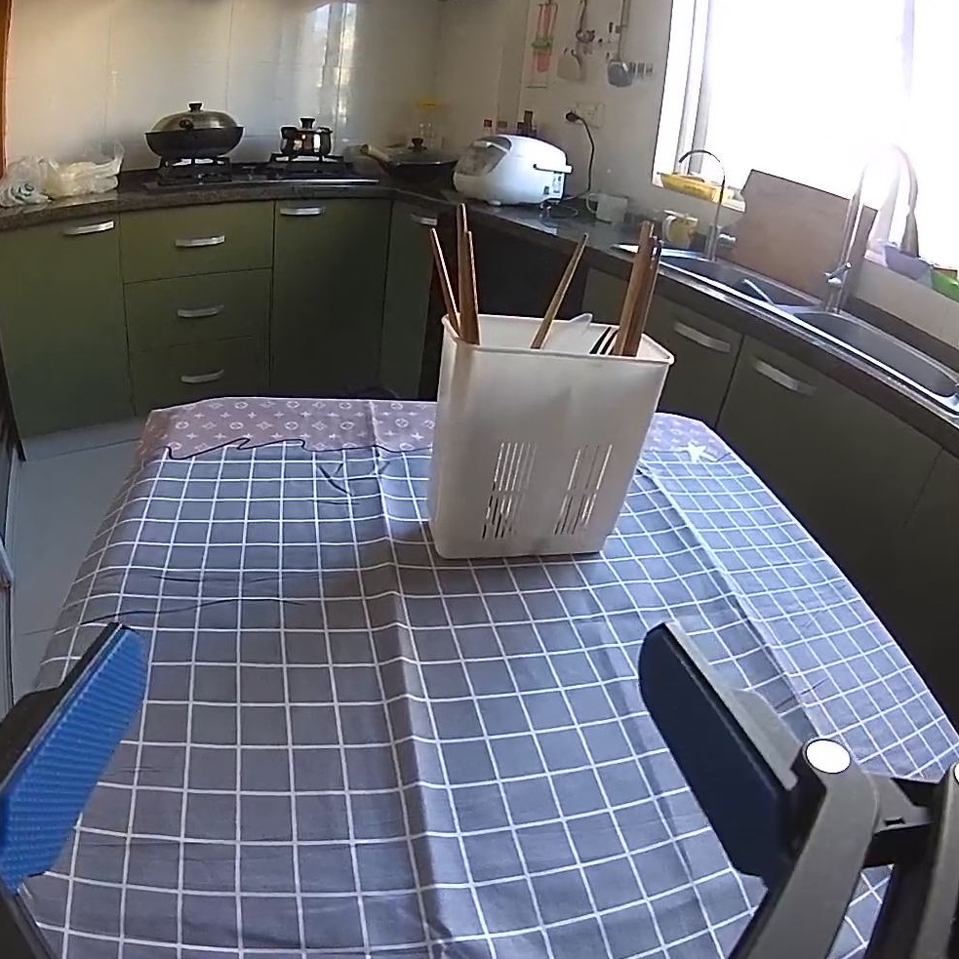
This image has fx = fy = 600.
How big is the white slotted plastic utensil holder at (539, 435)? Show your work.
Real size ≈ 16.3 cm
Edge pixels: (536, 554), (560, 322)
Apparent size = √((560 − 536)² + (554 − 322)²) = 233 px
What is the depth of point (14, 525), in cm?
143.0
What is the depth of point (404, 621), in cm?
35.8
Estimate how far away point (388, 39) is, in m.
1.98
